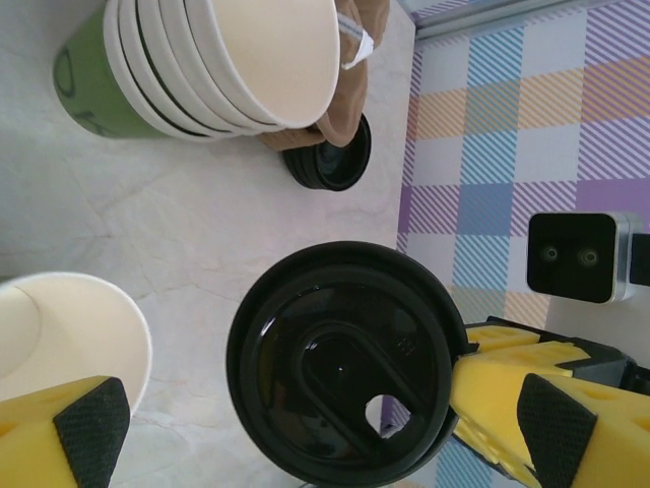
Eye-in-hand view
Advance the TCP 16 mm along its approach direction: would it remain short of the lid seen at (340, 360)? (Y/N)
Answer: Y
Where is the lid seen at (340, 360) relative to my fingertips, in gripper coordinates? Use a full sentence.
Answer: Go 7 mm to the right, 25 mm down and 40 mm forward.
